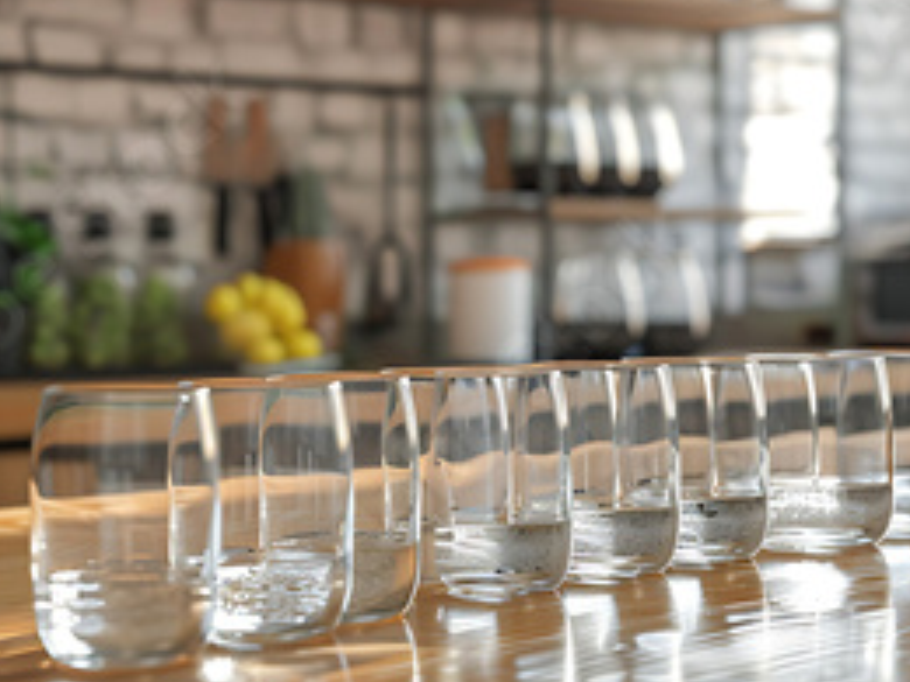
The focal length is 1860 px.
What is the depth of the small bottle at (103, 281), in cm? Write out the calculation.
Edge pixels: (106, 210), (96, 371)
Actual size ≈ 31.9 cm
Size in pixels = √((106 − 96)² + (371 − 210)²) = 161 px
Distance from the camera = focal length × actual size / size in pixels = 1860 × 31.9 / 161 = 368.5 cm
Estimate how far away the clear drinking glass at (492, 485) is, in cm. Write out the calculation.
Edge pixels: (501, 368), (501, 602)
Actual size ≈ 13.5 cm
Size in pixels = 602 − 368 = 234 px
Distance from the camera = focal length × actual size / size in pixels = 1860 × 13.5 / 234 = 107.3 cm
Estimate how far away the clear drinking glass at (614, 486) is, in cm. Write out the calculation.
Edge pixels: (620, 363), (625, 579)
Actual size ≈ 13.2 cm
Size in pixels = √((625 − 620)² + (579 − 363)²) = 216 px
Distance from the camera = focal length × actual size / size in pixels = 1860 × 13.2 / 216 = 113.7 cm
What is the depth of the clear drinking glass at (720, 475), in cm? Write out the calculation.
Edge pixels: (718, 358), (721, 563)
Actual size ≈ 13.5 cm
Size in pixels = √((721 − 718)² + (563 − 358)²) = 205 px
Distance from the camera = focal length × actual size / size in pixels = 1860 × 13.5 / 205 = 122.5 cm
